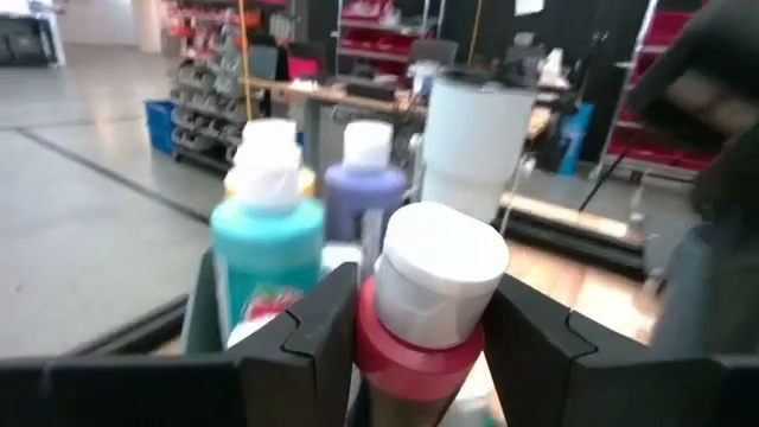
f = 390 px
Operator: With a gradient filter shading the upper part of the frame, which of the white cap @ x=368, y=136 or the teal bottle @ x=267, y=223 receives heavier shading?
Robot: the white cap
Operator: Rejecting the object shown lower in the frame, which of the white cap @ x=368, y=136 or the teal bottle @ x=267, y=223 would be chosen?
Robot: the white cap
